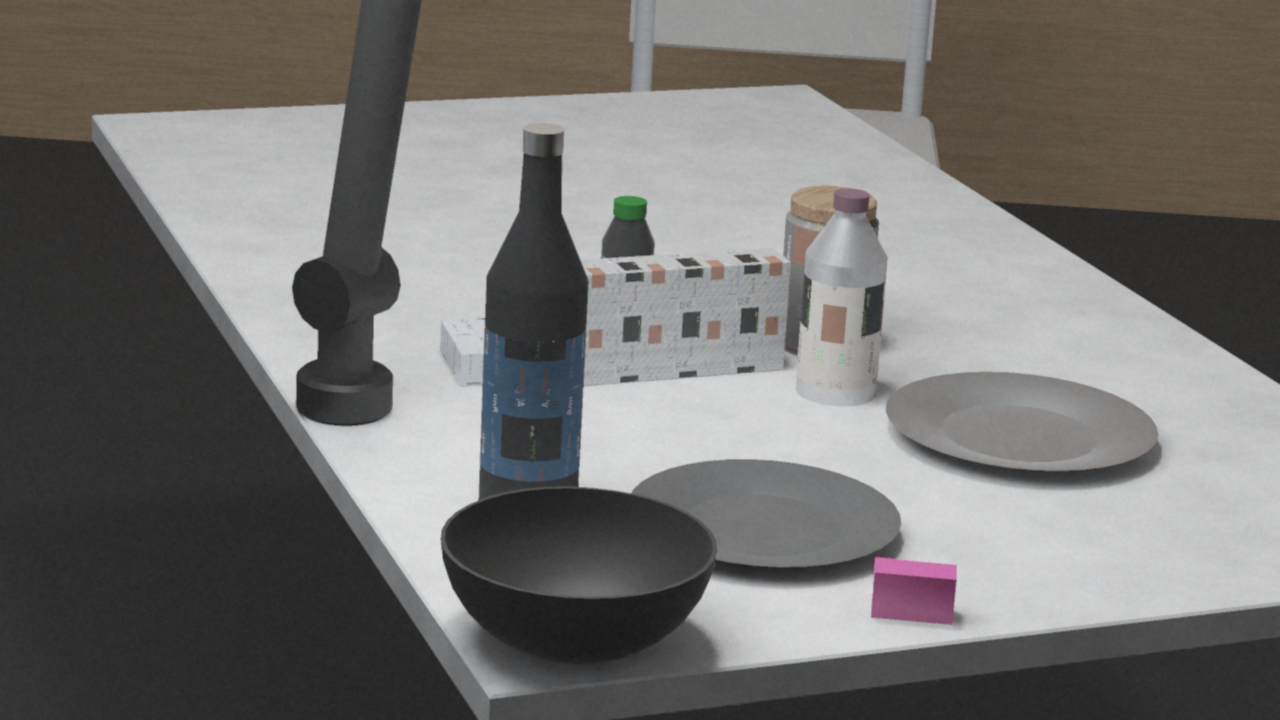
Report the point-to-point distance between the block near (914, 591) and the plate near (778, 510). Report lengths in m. ~0.20 metres
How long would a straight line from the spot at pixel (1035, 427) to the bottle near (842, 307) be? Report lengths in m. ~0.19 metres
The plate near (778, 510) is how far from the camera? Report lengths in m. ~2.19 metres
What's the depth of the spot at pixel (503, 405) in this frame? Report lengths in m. ~2.11 metres
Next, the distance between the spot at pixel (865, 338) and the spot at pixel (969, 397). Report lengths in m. ~0.11 metres
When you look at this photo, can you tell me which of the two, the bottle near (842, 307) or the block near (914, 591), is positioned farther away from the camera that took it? the bottle
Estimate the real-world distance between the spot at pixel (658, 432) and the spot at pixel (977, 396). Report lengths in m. ~0.29 metres
